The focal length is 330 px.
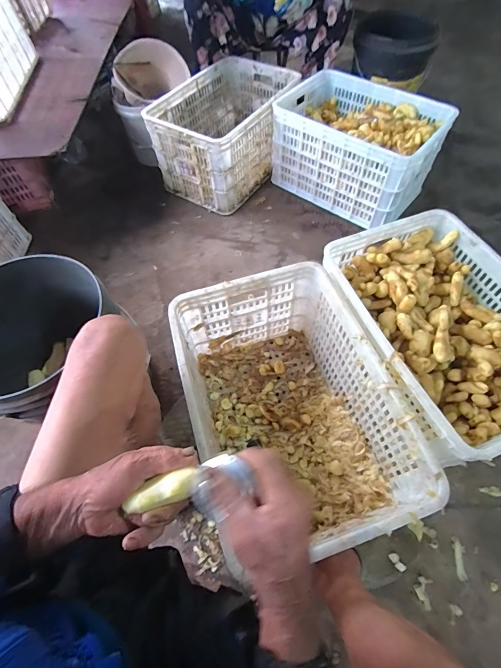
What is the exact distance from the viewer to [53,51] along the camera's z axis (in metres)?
1.387

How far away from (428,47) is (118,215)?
1322 millimetres

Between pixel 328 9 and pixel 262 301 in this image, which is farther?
pixel 328 9

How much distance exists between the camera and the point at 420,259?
79.0cm

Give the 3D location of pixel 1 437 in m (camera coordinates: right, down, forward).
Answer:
(-0.654, 0.271, 0.854)

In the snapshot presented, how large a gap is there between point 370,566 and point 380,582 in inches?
1.82

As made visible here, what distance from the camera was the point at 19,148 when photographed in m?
1.024

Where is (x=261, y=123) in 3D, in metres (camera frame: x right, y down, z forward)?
(0.039, -0.755, 1.164)

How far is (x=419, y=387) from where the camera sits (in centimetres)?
58.1

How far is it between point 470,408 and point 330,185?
0.887 m

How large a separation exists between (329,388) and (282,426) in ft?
0.540

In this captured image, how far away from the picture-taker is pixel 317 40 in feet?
4.029

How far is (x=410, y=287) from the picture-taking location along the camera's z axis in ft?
2.497

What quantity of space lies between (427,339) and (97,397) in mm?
652

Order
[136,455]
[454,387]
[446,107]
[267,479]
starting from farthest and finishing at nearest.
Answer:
[446,107], [454,387], [136,455], [267,479]

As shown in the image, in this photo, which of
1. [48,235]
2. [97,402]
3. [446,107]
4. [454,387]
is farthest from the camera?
[48,235]

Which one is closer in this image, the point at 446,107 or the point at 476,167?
the point at 446,107

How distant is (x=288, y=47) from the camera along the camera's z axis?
1402 millimetres

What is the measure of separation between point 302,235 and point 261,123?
0.423m

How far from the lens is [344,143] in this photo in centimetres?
104.5

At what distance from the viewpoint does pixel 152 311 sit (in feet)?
3.456

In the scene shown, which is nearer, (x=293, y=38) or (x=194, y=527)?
(x=194, y=527)

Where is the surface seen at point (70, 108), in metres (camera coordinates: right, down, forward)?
(-0.624, -0.784, 1.129)
